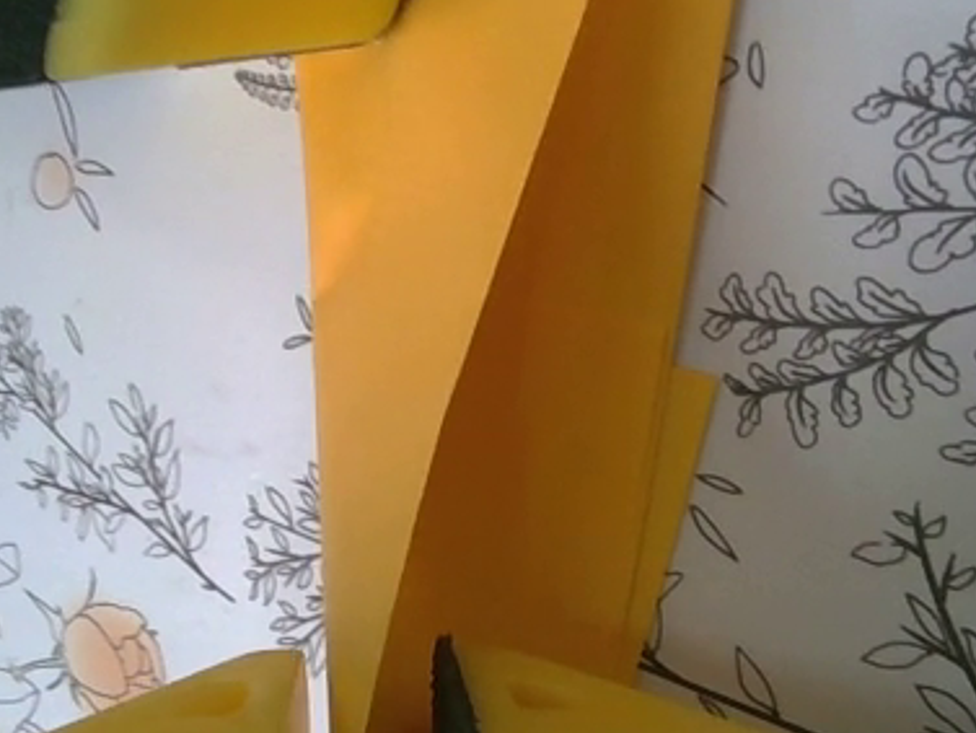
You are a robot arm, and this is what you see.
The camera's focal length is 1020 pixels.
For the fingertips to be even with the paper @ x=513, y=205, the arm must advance 2cm.
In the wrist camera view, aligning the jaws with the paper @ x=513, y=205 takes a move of 1cm right and 4cm up.
